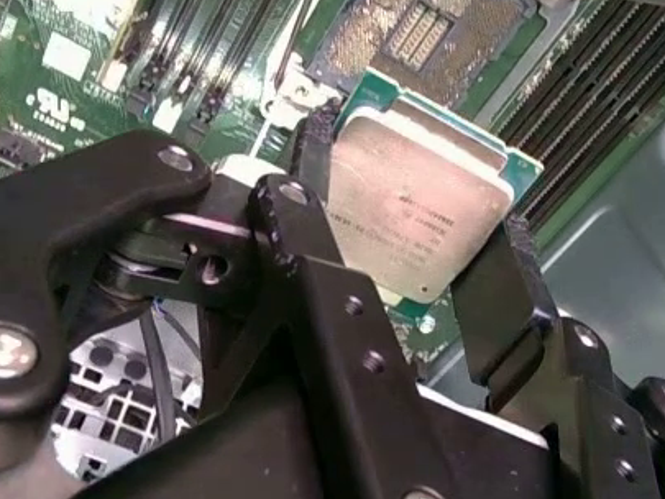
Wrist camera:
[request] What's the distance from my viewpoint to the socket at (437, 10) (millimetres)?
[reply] about 202mm
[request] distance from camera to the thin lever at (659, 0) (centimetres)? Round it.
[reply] about 16cm
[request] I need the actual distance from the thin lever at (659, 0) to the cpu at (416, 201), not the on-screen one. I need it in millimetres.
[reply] about 82mm
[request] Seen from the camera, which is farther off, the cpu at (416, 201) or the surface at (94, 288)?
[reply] the cpu at (416, 201)
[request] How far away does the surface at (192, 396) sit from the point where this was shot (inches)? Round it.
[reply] about 13in
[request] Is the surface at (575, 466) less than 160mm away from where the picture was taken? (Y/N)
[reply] Y
